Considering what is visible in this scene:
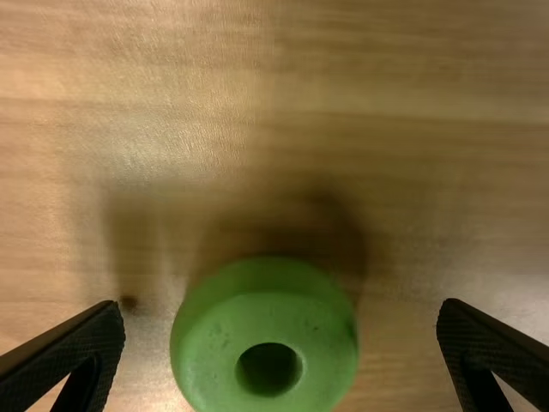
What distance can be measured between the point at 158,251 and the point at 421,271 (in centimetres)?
8.1

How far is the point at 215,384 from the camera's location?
0.088 m

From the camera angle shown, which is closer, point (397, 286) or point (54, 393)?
point (54, 393)

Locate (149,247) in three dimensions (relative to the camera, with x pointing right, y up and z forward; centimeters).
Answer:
(-3.7, -1.2, 9.6)

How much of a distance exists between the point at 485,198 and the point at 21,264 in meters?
0.137

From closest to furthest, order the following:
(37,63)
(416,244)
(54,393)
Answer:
(54,393), (37,63), (416,244)

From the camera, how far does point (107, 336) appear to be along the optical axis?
0.244 feet

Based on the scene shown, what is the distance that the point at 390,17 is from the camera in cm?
8.2

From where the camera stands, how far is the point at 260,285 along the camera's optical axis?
0.084m

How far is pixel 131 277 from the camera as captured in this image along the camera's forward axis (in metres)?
0.099

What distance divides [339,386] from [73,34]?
0.112 meters

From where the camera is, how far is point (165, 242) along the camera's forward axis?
96mm

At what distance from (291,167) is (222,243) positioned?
0.030 metres

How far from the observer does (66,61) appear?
79 millimetres

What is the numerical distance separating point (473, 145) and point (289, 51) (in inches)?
2.29

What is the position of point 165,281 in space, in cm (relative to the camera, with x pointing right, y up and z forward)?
(-3.3, -2.3, 10.0)

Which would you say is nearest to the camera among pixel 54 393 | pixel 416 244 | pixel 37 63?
pixel 54 393

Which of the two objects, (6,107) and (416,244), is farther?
(416,244)

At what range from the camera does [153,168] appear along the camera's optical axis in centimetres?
8.9

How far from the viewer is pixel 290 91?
8.6cm

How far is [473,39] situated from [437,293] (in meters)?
0.076

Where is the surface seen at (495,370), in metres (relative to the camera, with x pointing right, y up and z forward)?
(0.042, -0.032, 0.064)

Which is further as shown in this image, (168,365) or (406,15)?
(168,365)
